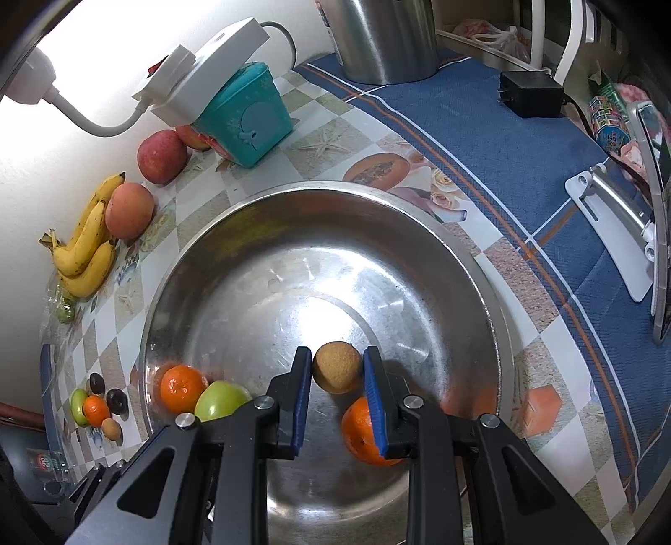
<question>How far do you reckon point x=468, y=460 is from the small brown round fruit at x=336, y=366 (cm)? Number only.</question>
<answer>7.2</answer>
<question>What's the camera's distance to the apple at x=220, y=400 (cm)? Number only.</question>
<answer>12.6</answer>
<question>Tell me if the orange at x=363, y=434 is farther away than point x=198, y=168.</question>
<answer>No.</answer>
<question>Distance from the steel bowl at x=420, y=235 to point x=532, y=431 (cm)? Number only.</question>
<answer>13.2</answer>
<question>Tell me how far into the scene point x=468, y=460 sits, measured from the camera. I need it in cm. Number only.</question>
<answer>6.1</answer>
<question>how far behind the small brown round fruit at x=336, y=366, depth-wise, is point x=310, y=332 (cm)? Number only.</question>
<answer>3.9</answer>
